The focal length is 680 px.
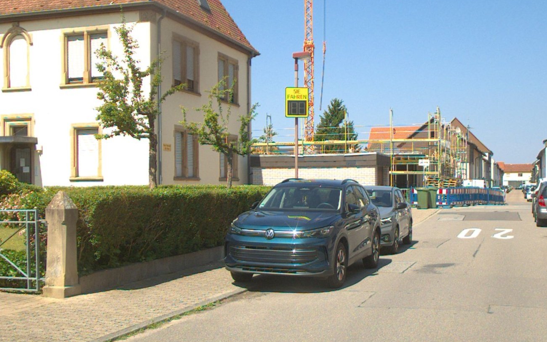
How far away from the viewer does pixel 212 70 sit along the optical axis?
30.1 metres

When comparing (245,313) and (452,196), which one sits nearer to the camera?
(245,313)

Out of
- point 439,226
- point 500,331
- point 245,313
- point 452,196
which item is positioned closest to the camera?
point 500,331

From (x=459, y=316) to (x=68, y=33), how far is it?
22.1 metres

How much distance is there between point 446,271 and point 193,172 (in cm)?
1781

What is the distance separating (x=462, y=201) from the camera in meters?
38.4

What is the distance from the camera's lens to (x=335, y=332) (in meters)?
7.31

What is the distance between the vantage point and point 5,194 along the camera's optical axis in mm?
23941

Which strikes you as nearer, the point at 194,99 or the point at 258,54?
the point at 194,99

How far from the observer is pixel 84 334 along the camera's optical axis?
726 centimetres

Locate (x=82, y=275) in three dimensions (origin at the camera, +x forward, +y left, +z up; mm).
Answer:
(9402, 2613, -1367)

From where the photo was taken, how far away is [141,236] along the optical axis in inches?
437

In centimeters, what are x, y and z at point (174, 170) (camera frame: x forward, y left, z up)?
(2678, 386, 3)

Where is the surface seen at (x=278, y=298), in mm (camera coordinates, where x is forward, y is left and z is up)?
(9790, -81, -1752)

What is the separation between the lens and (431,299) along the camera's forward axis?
932cm

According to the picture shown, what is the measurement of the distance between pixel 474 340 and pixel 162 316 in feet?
12.2

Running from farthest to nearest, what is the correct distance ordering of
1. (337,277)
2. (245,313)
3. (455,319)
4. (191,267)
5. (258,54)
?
(258,54), (191,267), (337,277), (245,313), (455,319)

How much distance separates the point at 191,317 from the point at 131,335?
1250mm

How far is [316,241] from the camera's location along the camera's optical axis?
10080 mm

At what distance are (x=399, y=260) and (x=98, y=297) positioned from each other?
22.7ft

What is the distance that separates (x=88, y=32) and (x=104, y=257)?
58.2 ft

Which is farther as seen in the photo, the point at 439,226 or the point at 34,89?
the point at 34,89

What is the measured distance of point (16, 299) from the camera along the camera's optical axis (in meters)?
9.04
